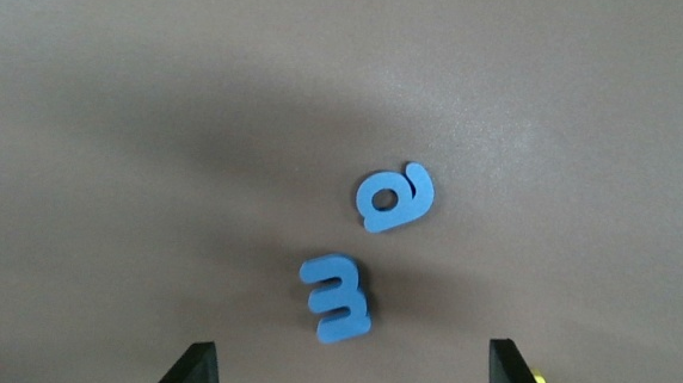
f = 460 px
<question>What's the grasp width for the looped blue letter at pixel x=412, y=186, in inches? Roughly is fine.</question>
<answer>1</answer>
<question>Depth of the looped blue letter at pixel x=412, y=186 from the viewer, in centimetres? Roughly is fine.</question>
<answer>20</answer>
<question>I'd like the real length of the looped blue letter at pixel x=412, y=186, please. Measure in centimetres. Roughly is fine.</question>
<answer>3</answer>
